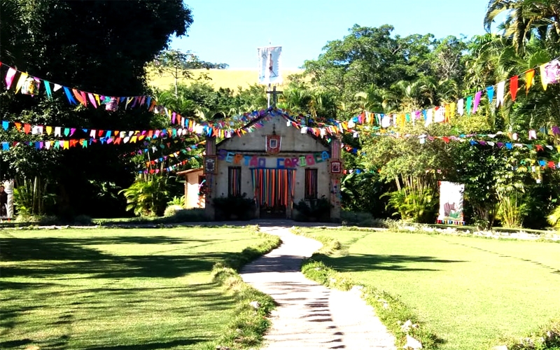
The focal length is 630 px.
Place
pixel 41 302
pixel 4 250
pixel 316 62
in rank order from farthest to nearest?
1. pixel 316 62
2. pixel 4 250
3. pixel 41 302

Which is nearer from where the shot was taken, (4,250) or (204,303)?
(204,303)

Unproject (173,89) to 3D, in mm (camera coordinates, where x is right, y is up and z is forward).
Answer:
(-9069, 7226, 53906)

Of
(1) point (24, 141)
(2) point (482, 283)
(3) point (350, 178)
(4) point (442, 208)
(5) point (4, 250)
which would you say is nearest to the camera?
(2) point (482, 283)

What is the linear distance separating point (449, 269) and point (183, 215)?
1829cm

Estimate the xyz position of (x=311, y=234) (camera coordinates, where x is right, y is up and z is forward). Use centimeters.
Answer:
(111, -209, 2211)

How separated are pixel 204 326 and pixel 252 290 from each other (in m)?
2.43

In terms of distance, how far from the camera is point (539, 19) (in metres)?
20.3

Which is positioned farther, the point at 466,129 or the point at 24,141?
the point at 466,129

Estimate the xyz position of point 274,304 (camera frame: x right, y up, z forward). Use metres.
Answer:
(-0.08, -1.87, 9.20)

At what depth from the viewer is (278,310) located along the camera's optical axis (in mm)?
8812

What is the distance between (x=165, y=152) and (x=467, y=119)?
16.6 meters

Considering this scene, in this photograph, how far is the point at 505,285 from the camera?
11.1m

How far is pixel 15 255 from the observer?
47.7ft

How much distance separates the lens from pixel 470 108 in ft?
50.0

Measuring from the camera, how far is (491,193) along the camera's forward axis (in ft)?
93.0

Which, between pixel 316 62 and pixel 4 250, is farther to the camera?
pixel 316 62

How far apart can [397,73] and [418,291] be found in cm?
4573

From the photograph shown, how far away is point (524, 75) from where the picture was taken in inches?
504

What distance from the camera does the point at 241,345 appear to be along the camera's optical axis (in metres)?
6.70

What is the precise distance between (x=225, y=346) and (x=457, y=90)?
41.3m

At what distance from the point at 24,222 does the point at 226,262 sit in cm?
1720

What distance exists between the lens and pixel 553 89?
1712 centimetres
